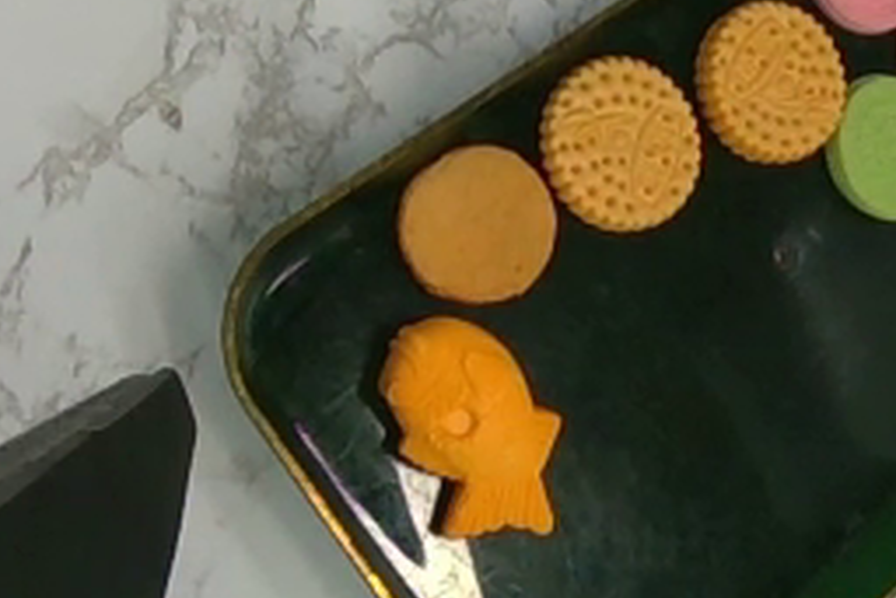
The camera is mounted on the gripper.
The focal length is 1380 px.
Of the two objects, the dark tray near <757, 365> and the orange cookie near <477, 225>, the one that is longer in reality is the dark tray.
If the dark tray near <757, 365> were picked up and set down at the orange cookie, it would have traveled across the image to the left.
The way the orange cookie must go, vertically in the frame, to land at the dark tray near <757, 365> is down.
